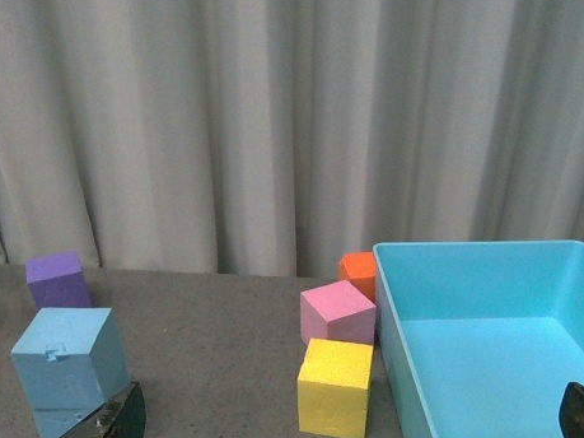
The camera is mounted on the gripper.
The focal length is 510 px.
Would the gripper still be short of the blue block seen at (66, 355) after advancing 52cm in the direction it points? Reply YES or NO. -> NO
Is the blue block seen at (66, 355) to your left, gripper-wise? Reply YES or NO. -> YES
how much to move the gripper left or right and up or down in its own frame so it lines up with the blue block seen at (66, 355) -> 18.4cm left, then 16.7cm down
